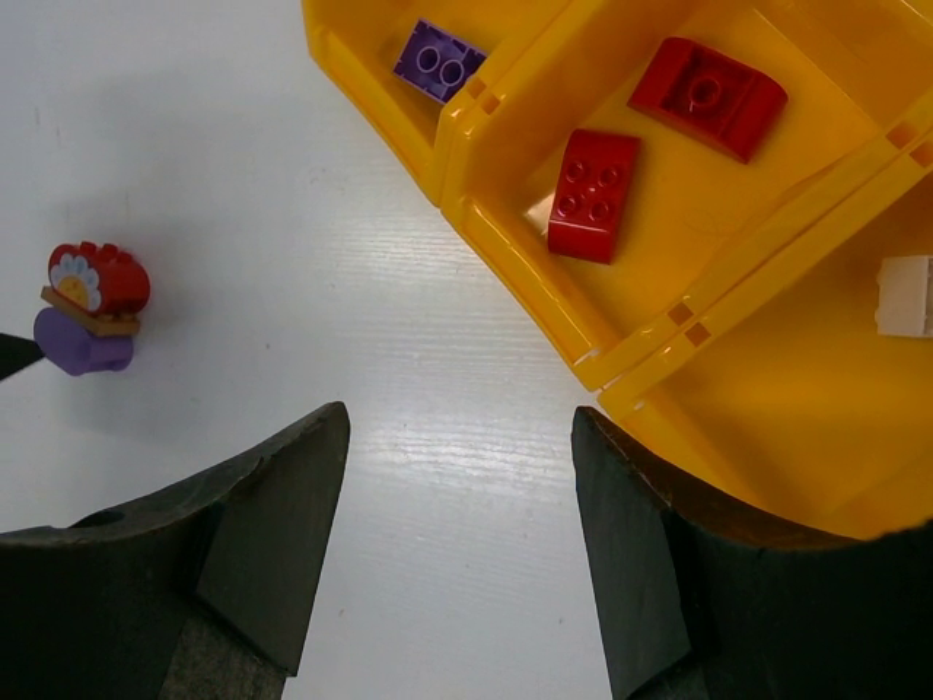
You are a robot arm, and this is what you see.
<question>Turn this picture through a full turn: is the white brick near (x=907, y=295) then on the right or left of it?</question>
<answer>right</answer>
<question>Suppose the purple brick near (x=440, y=59) is dragged straight away from the white brick near (x=907, y=295). Which way does it move in the camera's view, left or right?</question>
<answer>left</answer>
